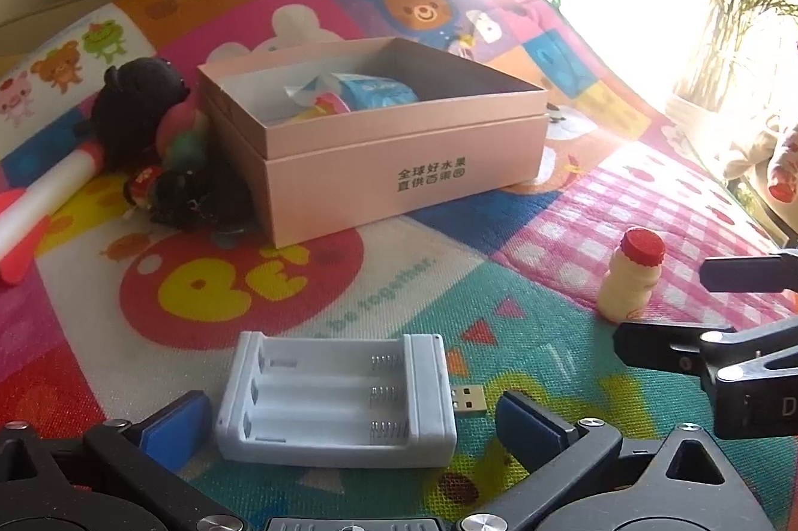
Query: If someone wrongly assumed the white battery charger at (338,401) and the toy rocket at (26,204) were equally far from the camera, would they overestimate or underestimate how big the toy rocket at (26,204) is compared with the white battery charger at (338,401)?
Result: underestimate
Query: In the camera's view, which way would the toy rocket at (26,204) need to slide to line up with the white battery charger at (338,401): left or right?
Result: right
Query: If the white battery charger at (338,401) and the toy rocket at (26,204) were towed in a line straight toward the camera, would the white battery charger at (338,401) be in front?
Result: yes
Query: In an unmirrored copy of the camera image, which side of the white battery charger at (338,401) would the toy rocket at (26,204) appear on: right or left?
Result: left
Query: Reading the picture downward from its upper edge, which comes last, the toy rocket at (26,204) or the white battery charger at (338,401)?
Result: the white battery charger
